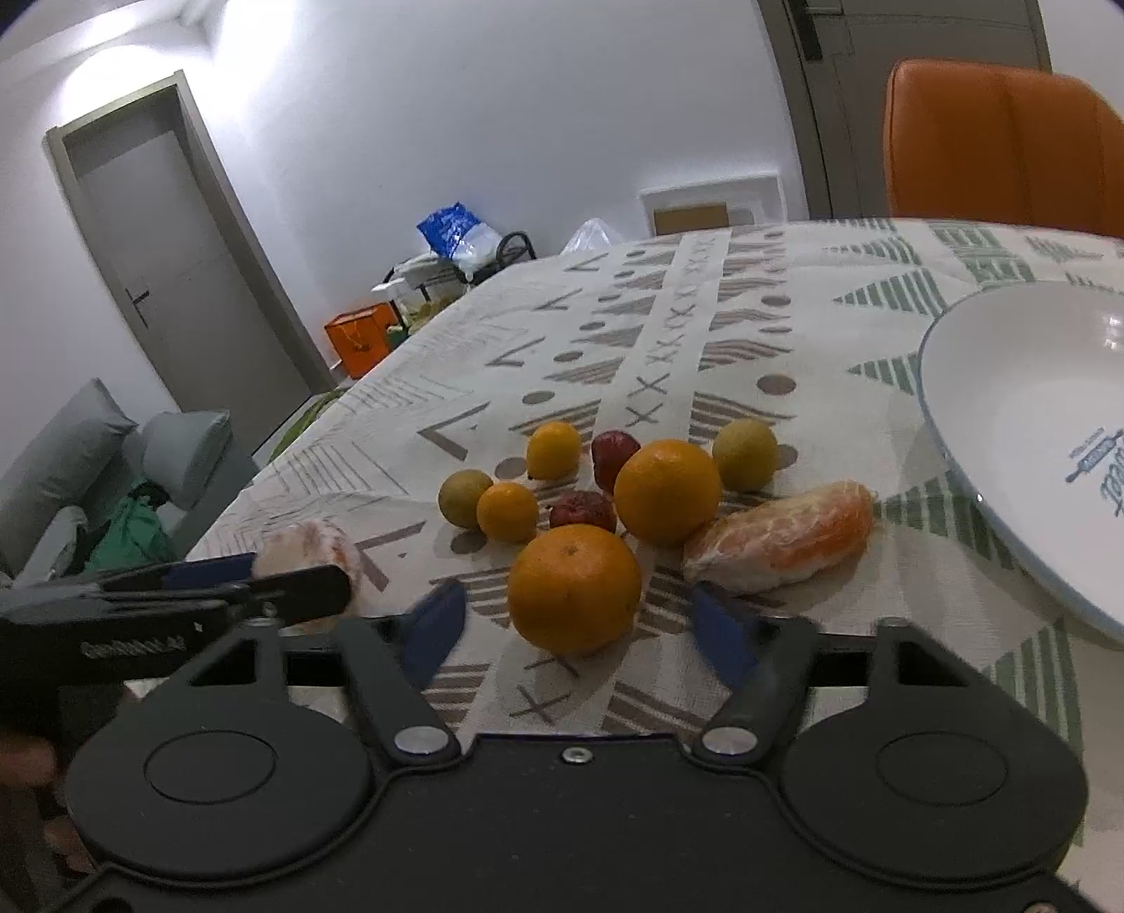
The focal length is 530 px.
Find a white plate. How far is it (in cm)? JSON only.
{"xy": [1012, 429], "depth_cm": 15.6}
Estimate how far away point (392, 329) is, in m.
2.233
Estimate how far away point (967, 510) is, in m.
0.146
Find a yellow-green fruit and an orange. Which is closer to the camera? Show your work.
Yellow-green fruit: pixel (743, 451), depth ≈ 18.7 cm
Orange: pixel (505, 508), depth ≈ 20.8 cm
Comparison: 18.7 < 20.8
Closer: yellow-green fruit
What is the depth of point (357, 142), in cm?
175.3
